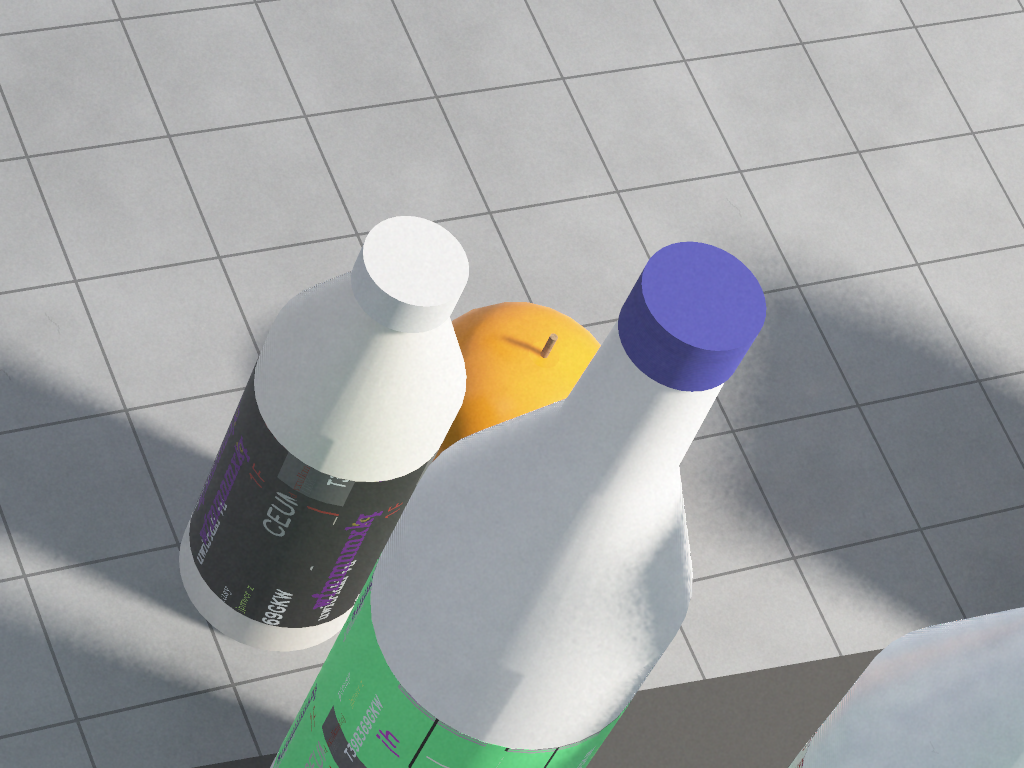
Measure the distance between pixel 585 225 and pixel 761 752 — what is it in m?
0.205

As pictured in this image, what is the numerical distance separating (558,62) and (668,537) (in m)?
0.407

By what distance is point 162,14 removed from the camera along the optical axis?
115.7cm

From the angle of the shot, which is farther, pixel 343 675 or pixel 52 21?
pixel 52 21

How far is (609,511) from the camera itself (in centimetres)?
80.5

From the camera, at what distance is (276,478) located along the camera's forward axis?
961mm

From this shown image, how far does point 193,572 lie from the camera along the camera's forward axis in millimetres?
1024

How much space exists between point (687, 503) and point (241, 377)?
0.502 feet

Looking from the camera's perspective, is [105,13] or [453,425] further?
[105,13]

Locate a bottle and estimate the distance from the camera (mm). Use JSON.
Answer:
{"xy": [329, 441], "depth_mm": 938}

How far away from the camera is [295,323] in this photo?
0.941m

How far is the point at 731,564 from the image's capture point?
3.608ft

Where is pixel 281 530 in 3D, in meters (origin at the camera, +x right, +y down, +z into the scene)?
(-0.067, 0.043, 0.977)

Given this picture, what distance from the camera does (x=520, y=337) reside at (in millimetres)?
1046

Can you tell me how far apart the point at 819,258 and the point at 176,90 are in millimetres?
233

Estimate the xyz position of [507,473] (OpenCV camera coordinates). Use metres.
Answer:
(-0.001, 0.022, 0.817)

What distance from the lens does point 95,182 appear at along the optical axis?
110.9cm
